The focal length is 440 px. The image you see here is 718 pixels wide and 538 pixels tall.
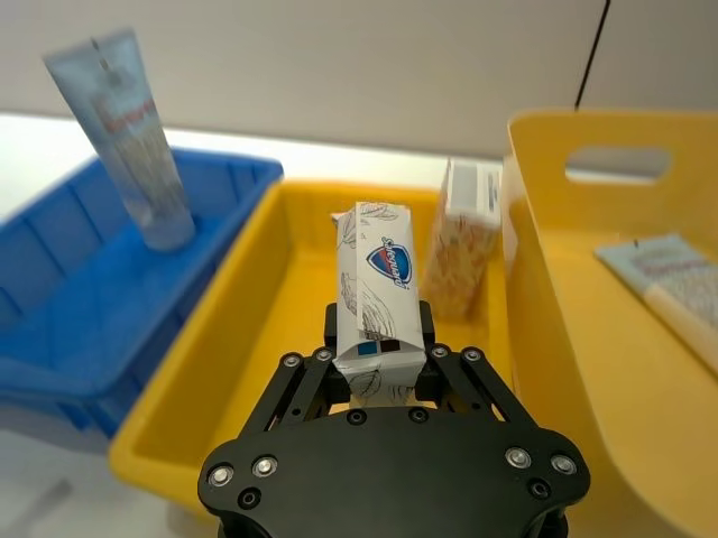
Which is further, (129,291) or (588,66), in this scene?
(588,66)

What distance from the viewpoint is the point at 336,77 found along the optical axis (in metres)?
0.48

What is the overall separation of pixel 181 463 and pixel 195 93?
1.453 feet

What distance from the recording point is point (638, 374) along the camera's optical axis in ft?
0.99

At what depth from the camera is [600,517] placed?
0.518 feet

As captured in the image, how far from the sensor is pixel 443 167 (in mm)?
494

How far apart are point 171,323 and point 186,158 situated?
0.598 ft

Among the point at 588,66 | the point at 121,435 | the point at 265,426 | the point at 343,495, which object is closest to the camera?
the point at 343,495

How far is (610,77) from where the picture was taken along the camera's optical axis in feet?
1.38

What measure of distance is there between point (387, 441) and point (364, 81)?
0.44 m

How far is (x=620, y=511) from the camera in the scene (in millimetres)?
147

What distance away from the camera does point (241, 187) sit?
1.268ft

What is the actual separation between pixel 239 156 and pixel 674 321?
0.36 m

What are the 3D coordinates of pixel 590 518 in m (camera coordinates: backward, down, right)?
(-0.164, 0.095, 0.087)

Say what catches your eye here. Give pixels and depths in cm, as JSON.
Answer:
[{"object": "carton", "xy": [380, 286], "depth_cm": 14.8}]

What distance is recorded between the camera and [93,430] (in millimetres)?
279

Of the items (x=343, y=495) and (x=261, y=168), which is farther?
(x=261, y=168)

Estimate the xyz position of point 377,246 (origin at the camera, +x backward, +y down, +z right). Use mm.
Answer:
(-155, -8, 6)
